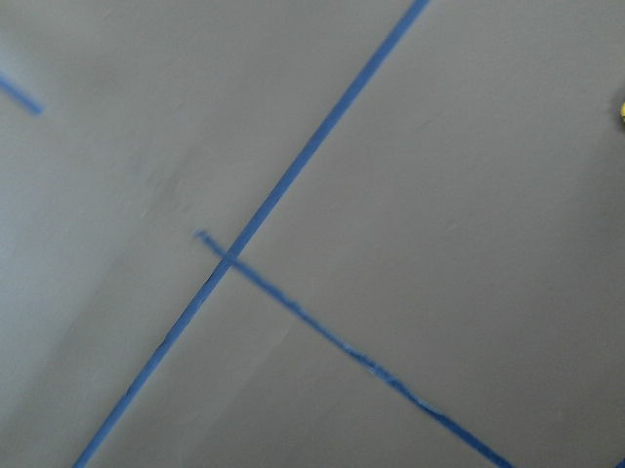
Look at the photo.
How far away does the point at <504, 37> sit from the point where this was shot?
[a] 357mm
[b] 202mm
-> a
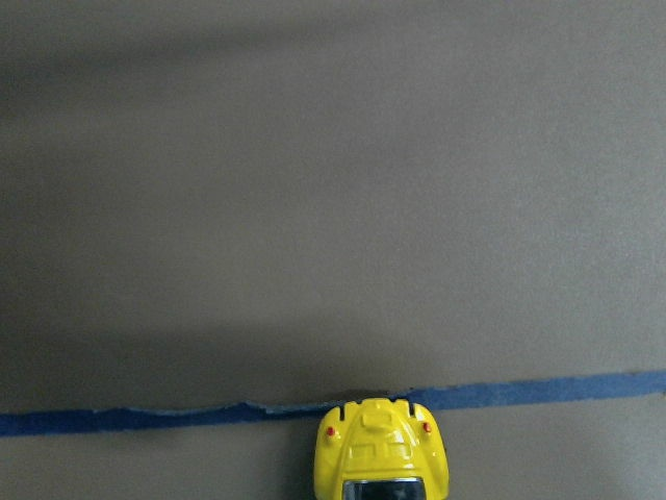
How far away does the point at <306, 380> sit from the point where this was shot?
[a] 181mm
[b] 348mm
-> a
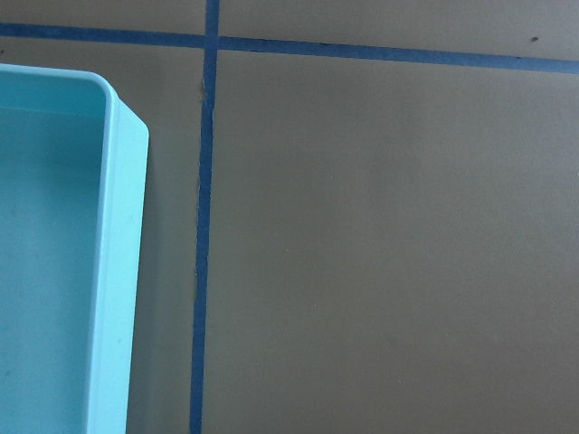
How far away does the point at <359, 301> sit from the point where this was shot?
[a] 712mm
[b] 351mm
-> b
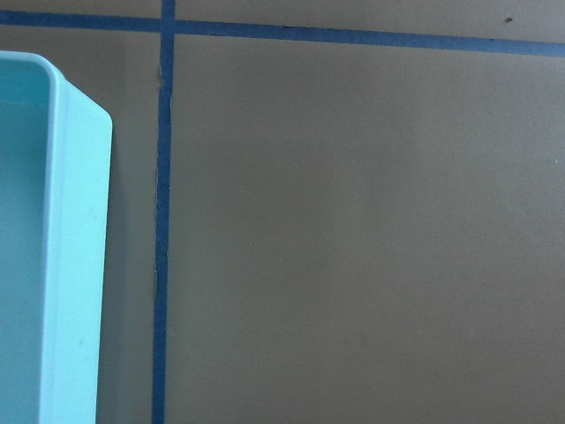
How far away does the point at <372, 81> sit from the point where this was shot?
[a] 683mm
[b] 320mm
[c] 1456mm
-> b
